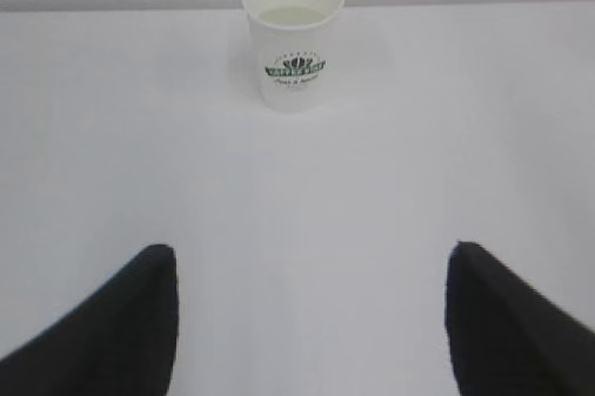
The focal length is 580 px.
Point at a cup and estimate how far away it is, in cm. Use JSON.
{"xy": [292, 6], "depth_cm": 53.8}
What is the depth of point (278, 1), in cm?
53.3
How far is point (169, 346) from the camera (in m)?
0.110
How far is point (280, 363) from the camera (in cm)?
39.7
